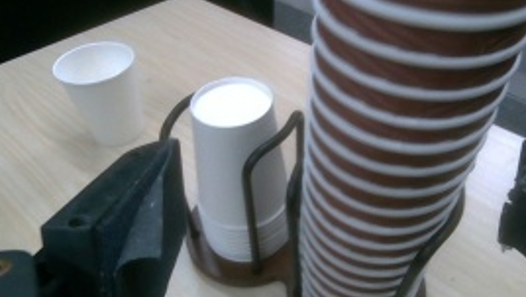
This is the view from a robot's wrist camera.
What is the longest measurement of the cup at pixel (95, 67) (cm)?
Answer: 10.7 centimeters
